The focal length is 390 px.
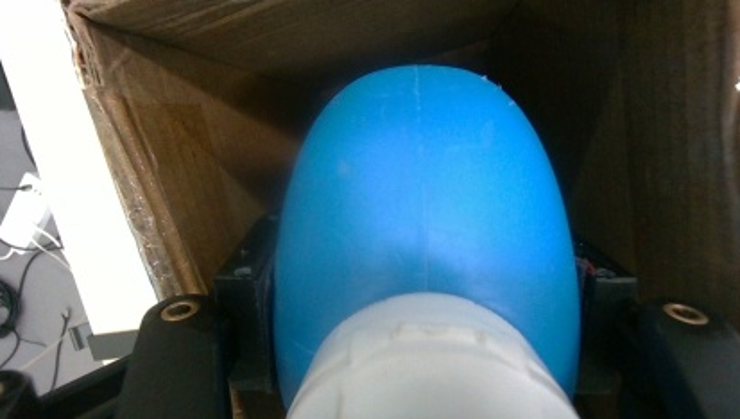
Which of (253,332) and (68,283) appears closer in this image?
(253,332)

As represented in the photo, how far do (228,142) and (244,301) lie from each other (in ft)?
0.163

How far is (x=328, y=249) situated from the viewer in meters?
0.073

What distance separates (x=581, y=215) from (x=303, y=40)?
88 mm

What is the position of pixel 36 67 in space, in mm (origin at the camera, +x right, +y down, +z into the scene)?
(-219, -94, 250)

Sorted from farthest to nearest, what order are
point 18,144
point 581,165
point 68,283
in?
point 68,283
point 18,144
point 581,165

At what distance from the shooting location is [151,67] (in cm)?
7.5

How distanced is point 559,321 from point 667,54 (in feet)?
0.172

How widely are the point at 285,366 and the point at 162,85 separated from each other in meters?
0.062

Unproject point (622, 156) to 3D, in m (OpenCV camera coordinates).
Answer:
(0.060, -0.012, 0.092)

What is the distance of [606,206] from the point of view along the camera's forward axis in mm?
85

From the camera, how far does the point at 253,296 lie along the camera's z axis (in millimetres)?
72

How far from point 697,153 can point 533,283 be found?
0.037 metres

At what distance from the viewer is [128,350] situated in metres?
0.291

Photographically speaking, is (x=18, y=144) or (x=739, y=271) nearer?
(x=739, y=271)

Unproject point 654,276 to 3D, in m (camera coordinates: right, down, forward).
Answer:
(0.053, 0.013, 0.072)

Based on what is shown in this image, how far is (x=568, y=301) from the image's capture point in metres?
0.074

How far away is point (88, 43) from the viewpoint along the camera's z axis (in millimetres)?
60

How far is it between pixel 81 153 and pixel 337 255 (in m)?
0.269

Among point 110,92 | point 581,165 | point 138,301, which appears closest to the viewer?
point 110,92

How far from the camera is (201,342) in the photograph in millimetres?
61

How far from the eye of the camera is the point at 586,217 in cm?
10.0
